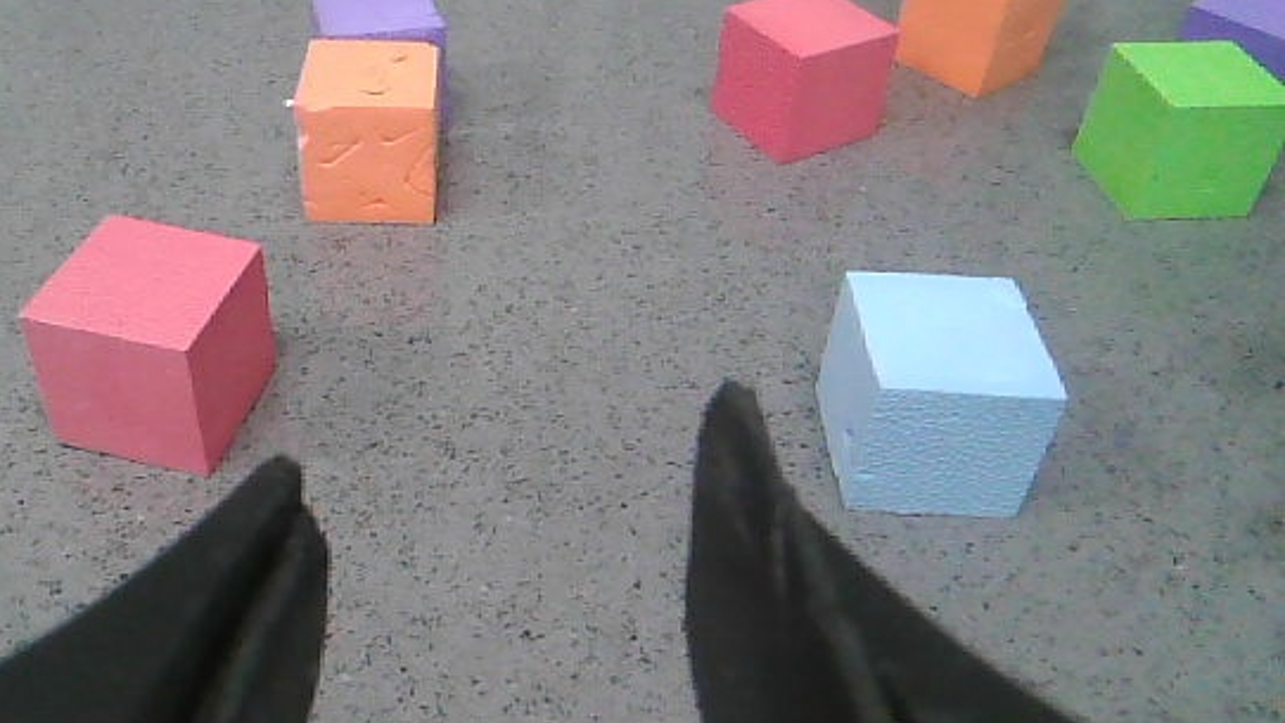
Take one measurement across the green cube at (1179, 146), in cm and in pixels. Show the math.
Real size ≈ 8.1 cm
Edges: (1179, 43), (1179, 216)
Apparent size = 216 - 43 = 173 px
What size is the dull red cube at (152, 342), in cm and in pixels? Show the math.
Real size ≈ 9.4 cm
Edges: (20, 316), (273, 367)
Apparent size = sqrt((273 - 20)^2 + (367 - 316)^2) = 258 px
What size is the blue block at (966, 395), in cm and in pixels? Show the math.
Real size ≈ 8.8 cm
Edges: (818, 390), (1065, 399)
Apparent size = sqrt((1065 - 818)^2 + (399 - 390)^2) = 247 px
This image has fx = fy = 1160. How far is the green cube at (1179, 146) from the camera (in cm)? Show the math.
Depth = focal length * real size / apparent size = 1160 * 8.1 / 173 = 54.3 cm
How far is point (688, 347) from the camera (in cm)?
47.3
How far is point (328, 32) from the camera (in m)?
0.552
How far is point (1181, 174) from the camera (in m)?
0.535
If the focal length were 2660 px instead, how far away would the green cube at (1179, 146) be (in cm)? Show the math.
Depth = focal length * real size / apparent size = 2660 * 8.1 / 173 = 124.5 cm
